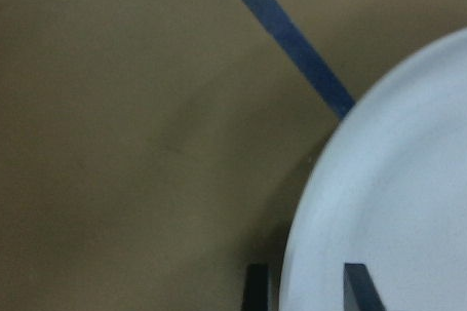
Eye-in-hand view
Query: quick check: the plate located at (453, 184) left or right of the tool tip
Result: Right
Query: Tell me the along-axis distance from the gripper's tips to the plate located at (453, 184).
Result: Roughly 4.4 centimeters
